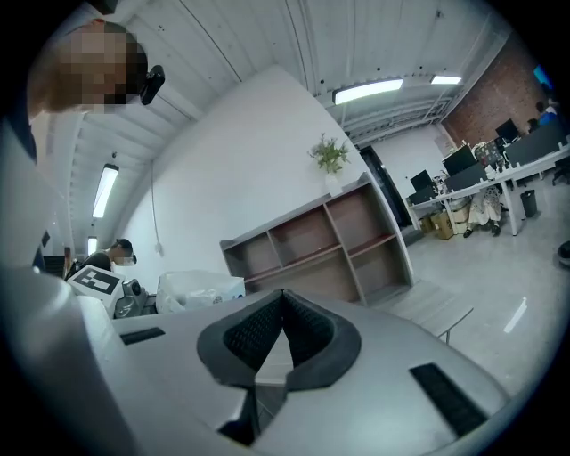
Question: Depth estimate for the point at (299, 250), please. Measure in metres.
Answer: Its depth is about 0.76 meters.

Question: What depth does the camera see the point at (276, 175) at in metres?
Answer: Around 0.83 meters.

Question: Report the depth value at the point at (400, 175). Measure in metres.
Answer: Approximately 2.76 meters.

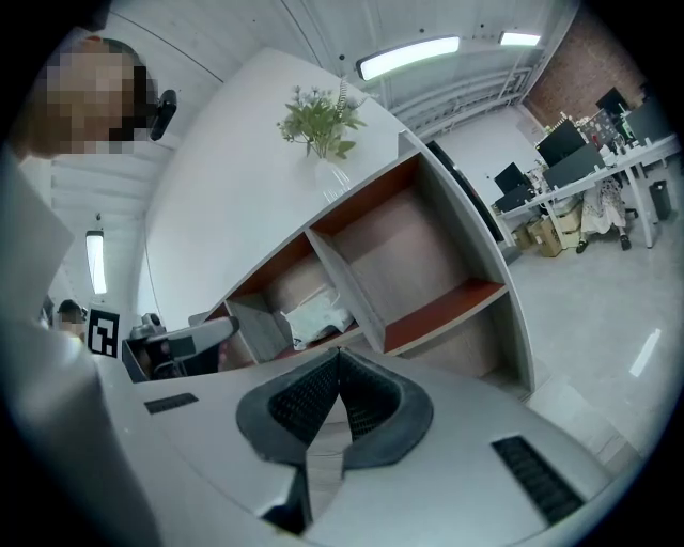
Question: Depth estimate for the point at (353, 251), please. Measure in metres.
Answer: Its depth is about 0.41 meters.

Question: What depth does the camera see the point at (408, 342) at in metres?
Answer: Around 0.25 meters.

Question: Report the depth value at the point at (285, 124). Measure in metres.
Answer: Approximately 0.31 meters.

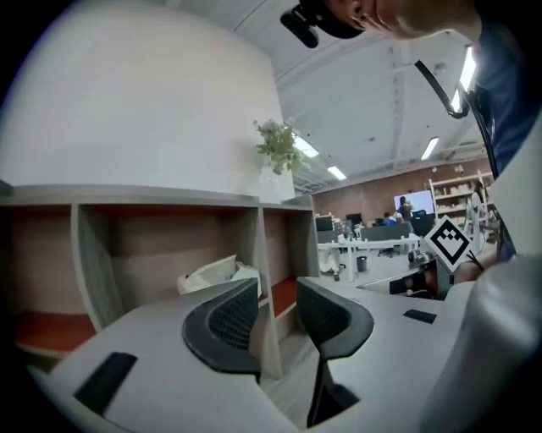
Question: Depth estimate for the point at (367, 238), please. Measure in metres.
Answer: Its depth is about 1.96 meters.

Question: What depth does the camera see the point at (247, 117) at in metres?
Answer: Around 0.47 meters.

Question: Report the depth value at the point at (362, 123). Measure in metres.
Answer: Approximately 1.73 meters.

